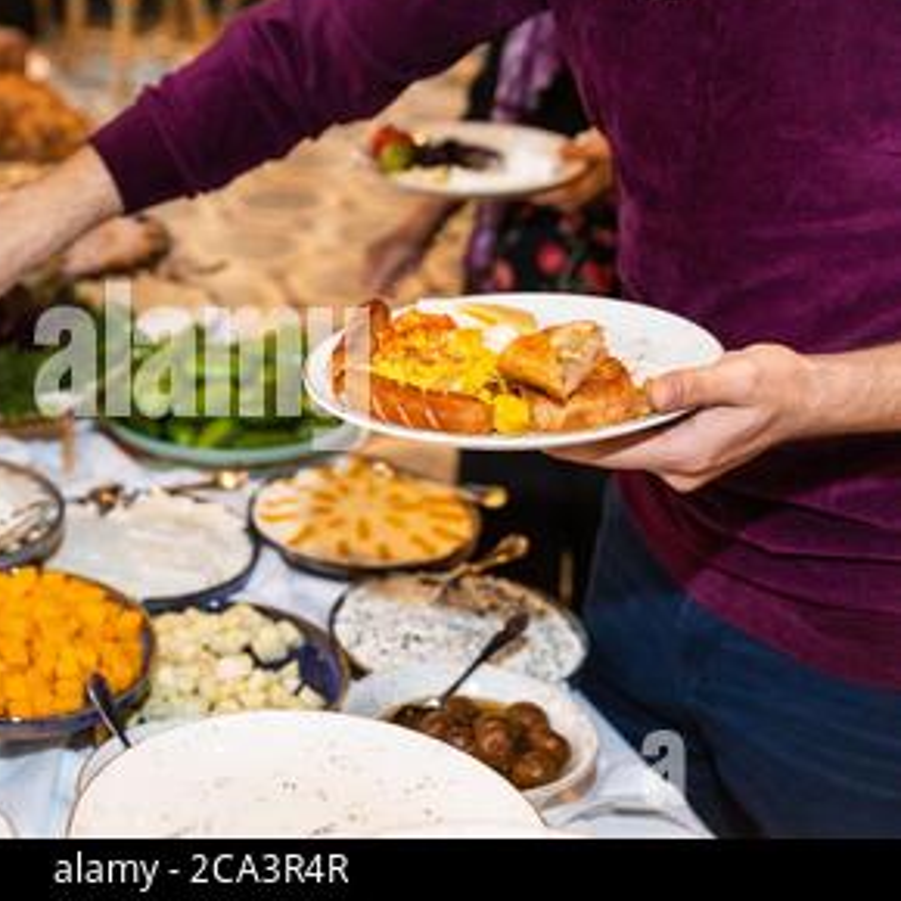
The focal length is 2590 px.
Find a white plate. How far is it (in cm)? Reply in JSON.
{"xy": [287, 781], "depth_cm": 167.0}
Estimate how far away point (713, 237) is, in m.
1.88
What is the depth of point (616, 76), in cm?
191.2
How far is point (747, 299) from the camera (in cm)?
187.5
